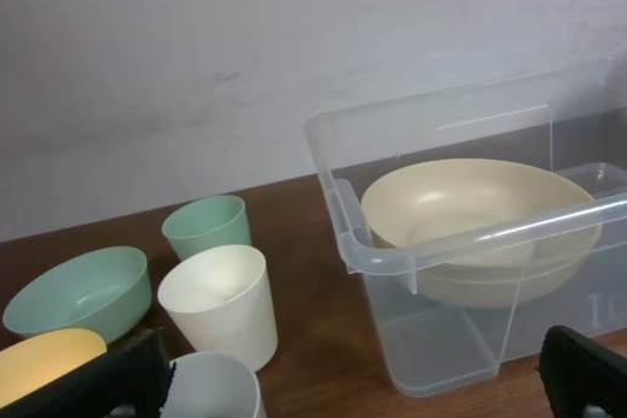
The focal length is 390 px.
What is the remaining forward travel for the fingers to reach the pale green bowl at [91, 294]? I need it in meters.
0.262 meters
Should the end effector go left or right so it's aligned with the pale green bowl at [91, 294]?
left
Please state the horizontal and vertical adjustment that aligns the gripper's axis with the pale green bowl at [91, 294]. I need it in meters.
left by 0.287 meters; down by 0.192 meters
